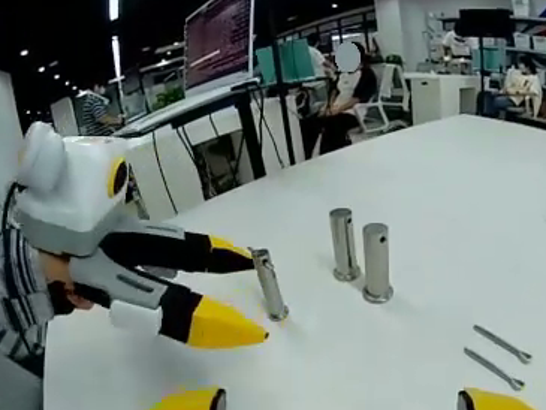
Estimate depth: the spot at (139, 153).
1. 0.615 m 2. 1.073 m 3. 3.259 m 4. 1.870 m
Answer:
4.
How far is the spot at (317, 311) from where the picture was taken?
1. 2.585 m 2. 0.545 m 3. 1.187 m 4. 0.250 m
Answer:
4.
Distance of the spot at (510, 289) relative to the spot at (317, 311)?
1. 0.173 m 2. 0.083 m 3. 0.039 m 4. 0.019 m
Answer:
1.
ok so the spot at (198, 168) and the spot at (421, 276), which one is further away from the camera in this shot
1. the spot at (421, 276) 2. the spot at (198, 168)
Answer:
2.
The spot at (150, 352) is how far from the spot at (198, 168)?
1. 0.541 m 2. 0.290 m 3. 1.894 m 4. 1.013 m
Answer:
3.
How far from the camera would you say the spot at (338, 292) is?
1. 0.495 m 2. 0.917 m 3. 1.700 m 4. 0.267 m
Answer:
4.
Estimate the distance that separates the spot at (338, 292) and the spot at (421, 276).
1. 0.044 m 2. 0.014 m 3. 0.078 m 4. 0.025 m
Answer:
3.
